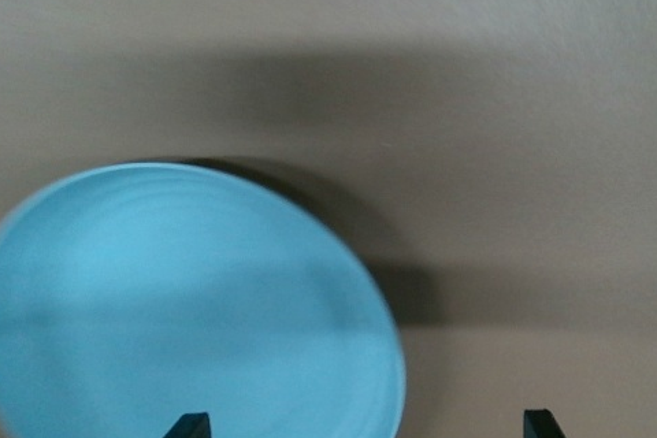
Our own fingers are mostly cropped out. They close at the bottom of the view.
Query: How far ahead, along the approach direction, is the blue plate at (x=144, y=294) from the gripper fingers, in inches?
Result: 3.6 inches.
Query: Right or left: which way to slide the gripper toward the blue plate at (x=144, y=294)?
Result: Left.
